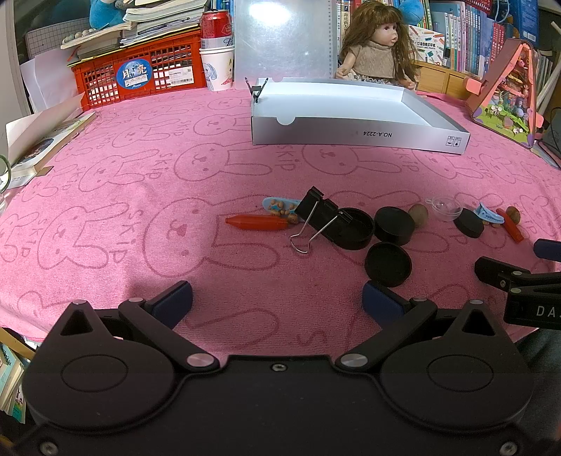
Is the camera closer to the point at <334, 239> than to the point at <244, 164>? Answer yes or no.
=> yes
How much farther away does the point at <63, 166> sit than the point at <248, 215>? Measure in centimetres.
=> approx. 9.3 centimetres
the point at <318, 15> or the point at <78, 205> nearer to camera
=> the point at <78, 205>
